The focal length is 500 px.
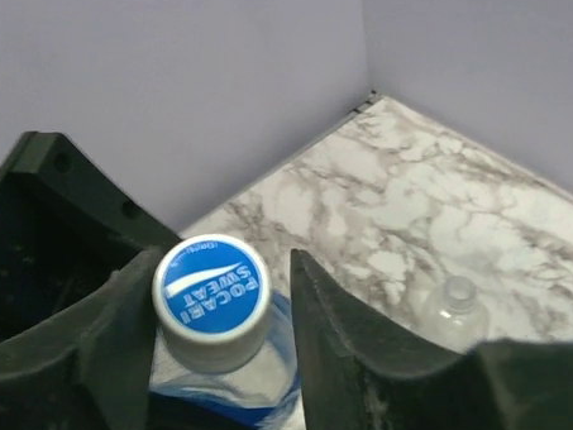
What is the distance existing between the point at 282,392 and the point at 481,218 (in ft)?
2.086

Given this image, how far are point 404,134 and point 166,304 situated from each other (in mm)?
792

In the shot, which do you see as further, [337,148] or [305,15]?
[337,148]

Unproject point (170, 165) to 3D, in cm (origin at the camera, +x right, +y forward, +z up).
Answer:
(-18.3, 76.7, 7.9)

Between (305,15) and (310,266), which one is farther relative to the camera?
(305,15)

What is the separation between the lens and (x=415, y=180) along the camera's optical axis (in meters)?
0.797

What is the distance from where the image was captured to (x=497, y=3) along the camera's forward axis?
0.635m

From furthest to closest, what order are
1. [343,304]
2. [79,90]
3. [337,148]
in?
[337,148] → [79,90] → [343,304]

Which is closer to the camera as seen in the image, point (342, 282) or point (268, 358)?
point (268, 358)

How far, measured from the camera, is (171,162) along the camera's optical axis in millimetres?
766

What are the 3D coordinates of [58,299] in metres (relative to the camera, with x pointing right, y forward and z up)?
(-0.088, 0.187, -0.033)

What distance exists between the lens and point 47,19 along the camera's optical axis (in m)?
0.537

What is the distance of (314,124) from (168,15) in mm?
372

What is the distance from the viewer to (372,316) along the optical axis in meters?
0.095

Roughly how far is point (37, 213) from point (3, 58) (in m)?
0.456

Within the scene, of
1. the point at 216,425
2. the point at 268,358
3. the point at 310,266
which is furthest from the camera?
the point at 216,425

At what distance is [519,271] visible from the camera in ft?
2.209

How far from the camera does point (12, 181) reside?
16.6cm

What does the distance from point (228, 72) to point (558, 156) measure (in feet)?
1.591

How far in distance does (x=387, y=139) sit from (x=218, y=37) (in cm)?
34.1

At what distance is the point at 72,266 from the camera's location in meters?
0.193

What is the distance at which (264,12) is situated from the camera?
2.361 ft

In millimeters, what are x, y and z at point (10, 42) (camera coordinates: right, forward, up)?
(-310, 526, 194)
